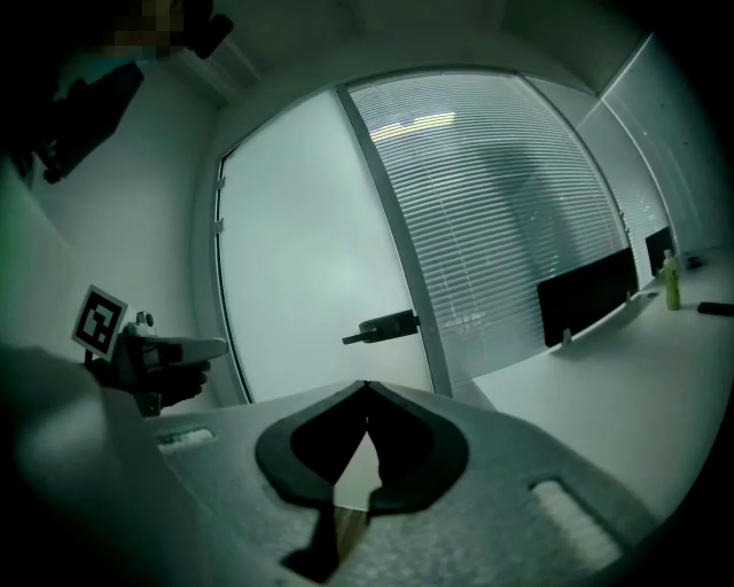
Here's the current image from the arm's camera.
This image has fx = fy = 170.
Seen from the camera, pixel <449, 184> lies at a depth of 54.8 cm.
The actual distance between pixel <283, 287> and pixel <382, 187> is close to 54.5 cm.
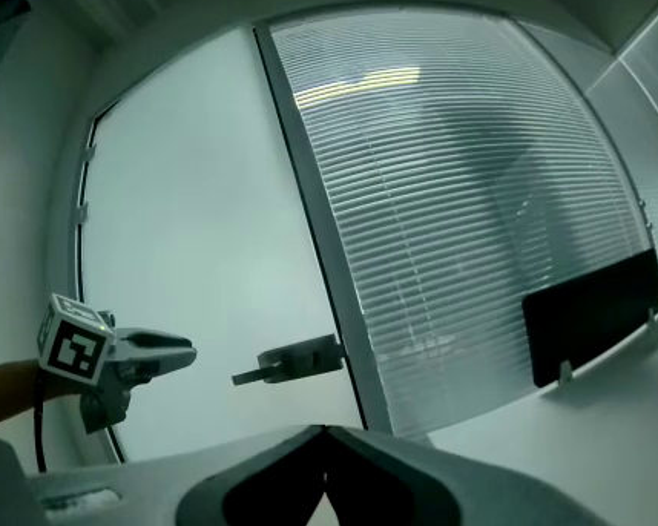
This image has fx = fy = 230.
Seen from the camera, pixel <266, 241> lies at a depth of 56.5 cm.
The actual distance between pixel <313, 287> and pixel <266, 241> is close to 16.6 cm.
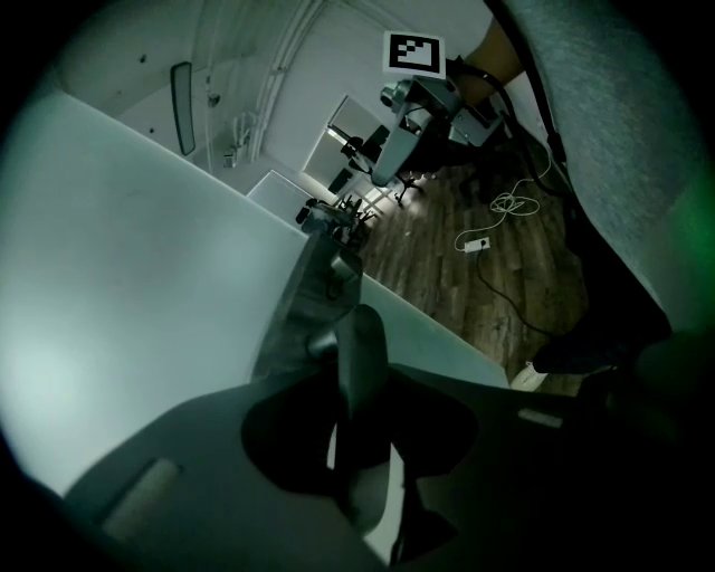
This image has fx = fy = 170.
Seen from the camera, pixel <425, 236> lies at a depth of 165.0 cm.
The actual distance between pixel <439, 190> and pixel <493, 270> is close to 136.6 cm.
